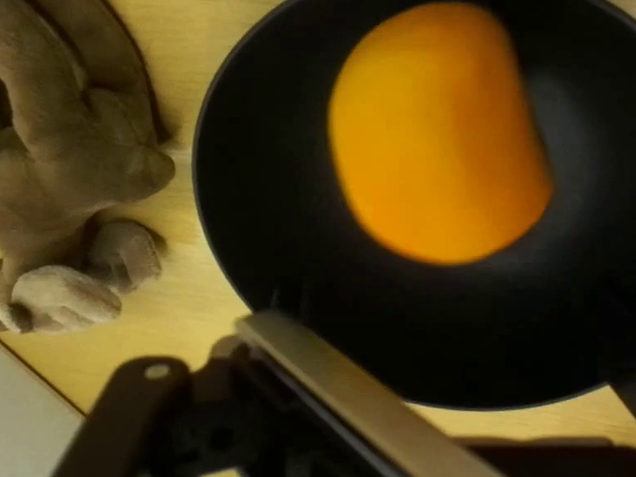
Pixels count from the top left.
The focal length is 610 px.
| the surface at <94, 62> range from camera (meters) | 0.257 |
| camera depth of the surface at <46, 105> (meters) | 0.241 |
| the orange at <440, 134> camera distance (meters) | 0.157 |
